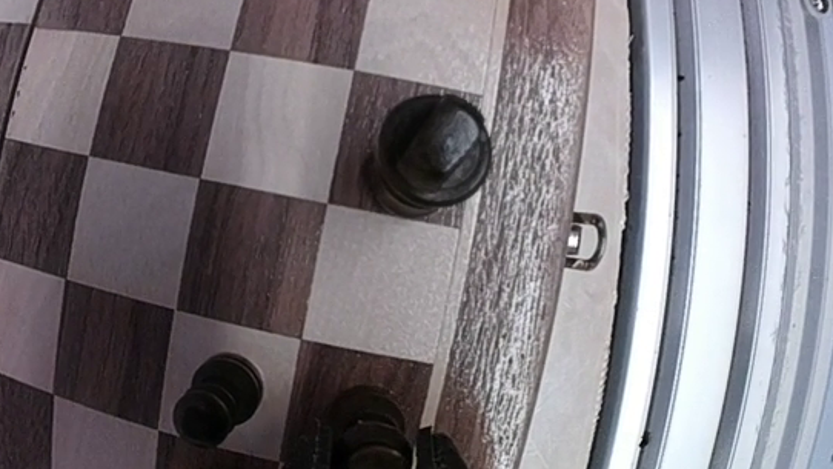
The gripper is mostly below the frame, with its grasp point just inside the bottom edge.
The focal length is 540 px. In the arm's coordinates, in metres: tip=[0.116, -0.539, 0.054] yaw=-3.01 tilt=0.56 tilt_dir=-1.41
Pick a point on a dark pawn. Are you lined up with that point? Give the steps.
Dark pawn: at (222, 397)
Spot straight below the gripper: (372, 455)
Gap right in the picture ≈ -0.028 m
Gap up in the picture ≈ 0.012 m
Picture right, in the arm's axes = (cos(yaw), sin(yaw)) = (cos(-3.01), sin(-3.01)) = (-0.991, -0.131)
Picture up, in the arm's axes = (-sin(yaw), cos(yaw)) = (0.131, -0.991)
Move = gap right × picture right + gap up × picture up = -0.028 × (-0.991, -0.131) + 0.012 × (0.131, -0.991) = (0.029, -0.008) m
Target = tip + move = (0.116, -0.539) + (0.029, -0.008) = (0.145, -0.547) m
Length of the move = √(0.029² + (-0.008)²) = 0.030 m
Lined up (within 0.02 m)? 0.030 ≥ 0.02, so no
